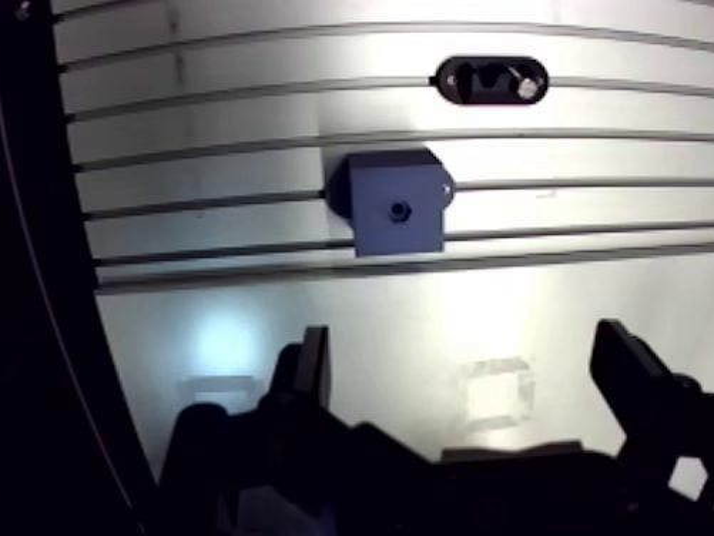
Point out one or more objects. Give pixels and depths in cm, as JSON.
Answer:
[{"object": "bolt", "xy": [525, 87], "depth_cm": 42.9}, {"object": "slotted table", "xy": [194, 156], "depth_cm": 48.4}, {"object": "blue block", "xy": [398, 204], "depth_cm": 44.7}, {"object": "black oval holder", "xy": [492, 80], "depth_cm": 44.3}]

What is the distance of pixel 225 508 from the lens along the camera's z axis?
9.8 cm

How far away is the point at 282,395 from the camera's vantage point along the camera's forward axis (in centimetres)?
12.5

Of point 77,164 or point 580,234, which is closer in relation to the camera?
point 77,164

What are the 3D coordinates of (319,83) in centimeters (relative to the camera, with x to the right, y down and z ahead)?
(-3.3, -16.4, 46.6)

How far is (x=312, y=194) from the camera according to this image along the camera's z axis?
507mm

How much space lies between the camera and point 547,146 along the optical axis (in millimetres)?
491

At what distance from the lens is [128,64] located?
1.452ft

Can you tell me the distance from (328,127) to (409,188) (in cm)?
10.3

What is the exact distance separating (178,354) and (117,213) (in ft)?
0.521

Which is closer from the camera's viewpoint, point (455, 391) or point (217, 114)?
point (217, 114)

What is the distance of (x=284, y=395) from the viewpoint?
0.409 feet

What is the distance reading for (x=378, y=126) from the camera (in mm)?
479

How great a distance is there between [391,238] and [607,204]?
0.794ft

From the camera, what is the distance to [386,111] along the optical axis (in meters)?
0.474

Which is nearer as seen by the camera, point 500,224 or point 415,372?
point 500,224

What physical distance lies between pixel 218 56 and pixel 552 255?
1.230ft

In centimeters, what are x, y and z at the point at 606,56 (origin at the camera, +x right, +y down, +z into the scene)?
(23.8, -20.4, 45.7)
